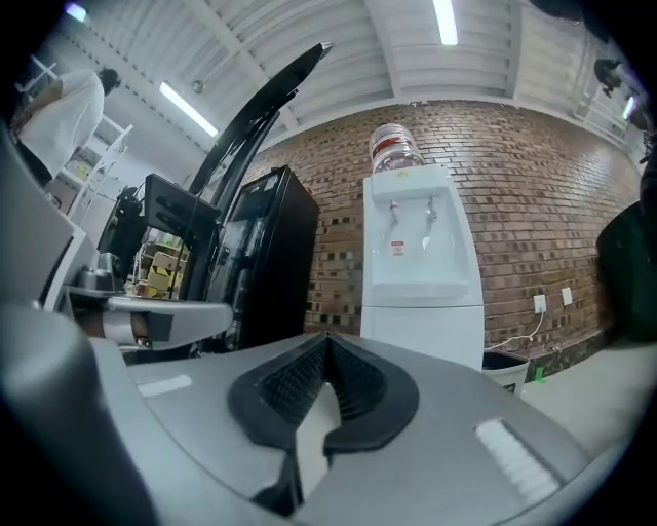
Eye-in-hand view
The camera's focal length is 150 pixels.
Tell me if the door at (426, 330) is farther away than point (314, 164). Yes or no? No.
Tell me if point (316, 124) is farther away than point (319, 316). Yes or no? Yes.
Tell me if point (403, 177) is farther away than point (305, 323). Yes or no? No.
